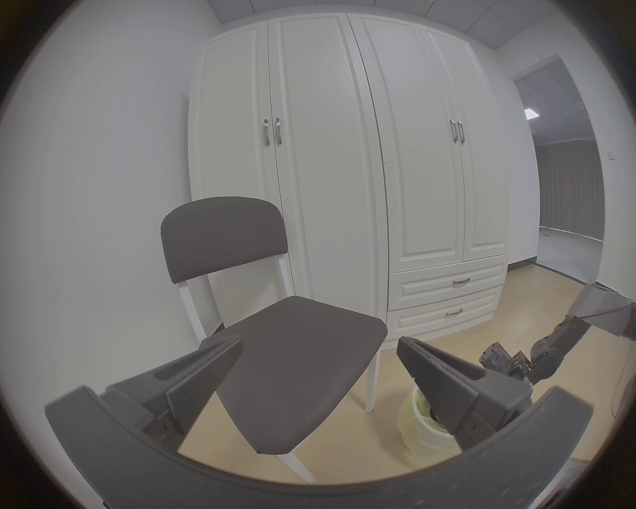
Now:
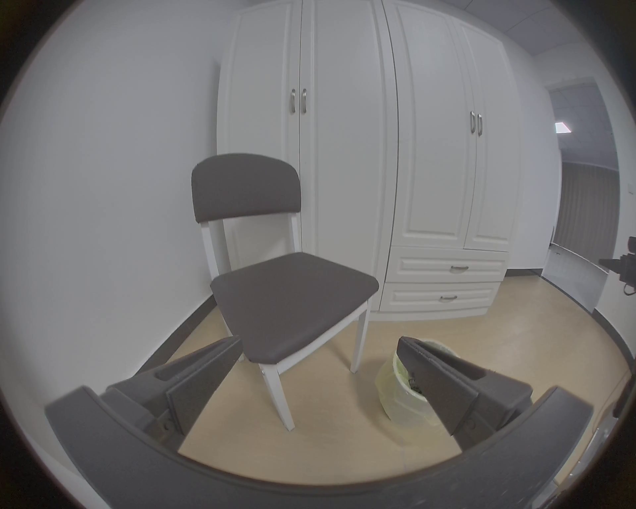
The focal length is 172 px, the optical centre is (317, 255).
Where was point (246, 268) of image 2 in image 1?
[236, 327]
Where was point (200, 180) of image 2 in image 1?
[170, 234]
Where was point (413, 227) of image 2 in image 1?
[409, 250]
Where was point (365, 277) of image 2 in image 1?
[370, 320]
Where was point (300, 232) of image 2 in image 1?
[290, 274]
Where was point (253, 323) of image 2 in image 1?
[253, 406]
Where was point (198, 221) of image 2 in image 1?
[174, 281]
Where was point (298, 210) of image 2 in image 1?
[285, 251]
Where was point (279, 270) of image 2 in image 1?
[273, 325]
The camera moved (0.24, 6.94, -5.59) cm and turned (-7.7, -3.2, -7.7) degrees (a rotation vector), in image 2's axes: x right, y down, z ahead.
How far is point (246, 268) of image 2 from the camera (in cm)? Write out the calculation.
Same point in image 1: (236, 327)
Lens distortion: too large to triangulate
Depth ≈ 53.6 cm
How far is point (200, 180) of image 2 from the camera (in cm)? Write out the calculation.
Same point in image 1: (170, 234)
Lens distortion: too large to triangulate
Depth ≈ 40.5 cm
